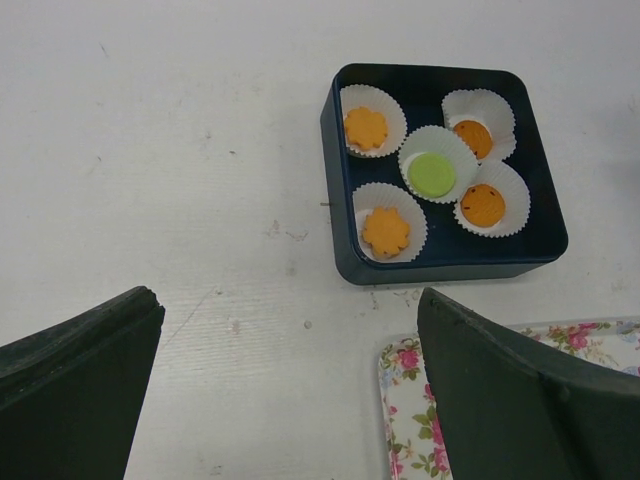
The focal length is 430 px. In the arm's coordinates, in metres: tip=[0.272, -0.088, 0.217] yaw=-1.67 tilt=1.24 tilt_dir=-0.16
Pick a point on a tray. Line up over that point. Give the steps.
Tray: pixel (636, 345)
Spot straight below the gripper: (250, 355)
Offset right in the image: about 0.350 m
Offset up in the image: about 0.017 m
Image right, in the arm's axes = (cos(yaw), sin(yaw)) = (cos(-1.67), sin(-1.67)) = (-0.099, -0.995)
Image up, in the arm's axes = (-sin(yaw), cos(yaw)) = (0.995, -0.099)
Move = offset right * image right + offset up * image up = 0.350 * (-0.099, -0.995) + 0.017 * (0.995, -0.099) = (-0.018, -0.350) m
New position = tip + move = (0.272, -0.088) + (-0.018, -0.350) = (0.254, -0.438) m
Length of the move = sqrt((-0.018)^2 + (-0.350)^2) = 0.350 m
Lined up to begin with (within 0.02 m)? 0.350 >= 0.02, so no
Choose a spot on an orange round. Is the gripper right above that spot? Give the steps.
Orange round: pixel (483, 202)
Spot straight below the gripper: (250, 355)
Offset right in the image: about 0.211 m
Offset up in the image: about 0.145 m
Image right, in the arm's axes = (cos(yaw), sin(yaw)) = (cos(-1.67), sin(-1.67)) = (-0.099, -0.995)
Image up, in the arm's axes = (-sin(yaw), cos(yaw)) = (0.995, -0.099)
Move = offset right * image right + offset up * image up = 0.211 * (-0.099, -0.995) + 0.145 * (0.995, -0.099) = (0.123, -0.224) m
New position = tip + move = (0.272, -0.088) + (0.123, -0.224) = (0.395, -0.312) m
Length of the move = sqrt(0.123^2 + (-0.224)^2) = 0.256 m
Lined up (within 0.02 m)? 0.256 >= 0.02, so no
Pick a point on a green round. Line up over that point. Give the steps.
Green round: pixel (430, 169)
Spot straight below the gripper: (250, 355)
Offset right in the image: about 0.159 m
Offset up in the image: about 0.175 m
Image right, in the arm's axes = (cos(yaw), sin(yaw)) = (cos(-1.67), sin(-1.67)) = (-0.099, -0.995)
Image up, in the arm's axes = (-sin(yaw), cos(yaw)) = (0.995, -0.099)
Move = offset right * image right + offset up * image up = 0.159 * (-0.099, -0.995) + 0.175 * (0.995, -0.099) = (0.158, -0.176) m
New position = tip + move = (0.272, -0.088) + (0.158, -0.176) = (0.430, -0.264) m
Length of the move = sqrt(0.158^2 + (-0.176)^2) = 0.237 m
Lined up to begin with (within 0.02 m)? 0.237 >= 0.02, so no
